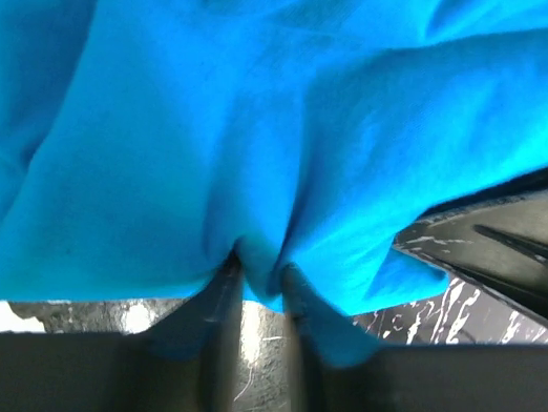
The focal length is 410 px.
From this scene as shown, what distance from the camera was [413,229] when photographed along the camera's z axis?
0.591 ft

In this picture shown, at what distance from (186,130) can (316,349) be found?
7.3 centimetres

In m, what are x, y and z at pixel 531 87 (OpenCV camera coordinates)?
(0.093, -0.043, 0.149)

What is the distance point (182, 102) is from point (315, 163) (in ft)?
0.168

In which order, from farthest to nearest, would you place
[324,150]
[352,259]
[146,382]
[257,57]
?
[352,259] → [324,150] → [257,57] → [146,382]

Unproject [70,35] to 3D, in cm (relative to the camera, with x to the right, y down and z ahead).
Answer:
(-4.7, -3.9, 9.4)

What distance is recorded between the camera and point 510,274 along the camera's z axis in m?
0.174

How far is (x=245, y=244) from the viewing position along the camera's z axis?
0.449 feet

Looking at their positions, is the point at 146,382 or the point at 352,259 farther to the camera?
the point at 352,259

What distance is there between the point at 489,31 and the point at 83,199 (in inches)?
5.64

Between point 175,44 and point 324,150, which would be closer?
point 175,44

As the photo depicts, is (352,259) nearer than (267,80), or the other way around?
(267,80)

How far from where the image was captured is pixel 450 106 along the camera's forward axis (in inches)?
5.73

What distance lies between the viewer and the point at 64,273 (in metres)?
0.113

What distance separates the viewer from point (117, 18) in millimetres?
95

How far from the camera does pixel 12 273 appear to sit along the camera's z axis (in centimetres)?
10.5

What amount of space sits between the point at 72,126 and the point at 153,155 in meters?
0.022

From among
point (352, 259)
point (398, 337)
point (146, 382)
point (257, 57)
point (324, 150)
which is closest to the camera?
point (146, 382)

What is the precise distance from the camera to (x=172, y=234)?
0.127 metres

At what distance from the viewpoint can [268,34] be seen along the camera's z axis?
0.117 m

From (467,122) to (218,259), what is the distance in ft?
0.333

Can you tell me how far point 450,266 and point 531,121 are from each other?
6.7 centimetres

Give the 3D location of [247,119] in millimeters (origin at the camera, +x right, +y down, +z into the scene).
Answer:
(-8, -26, 126)
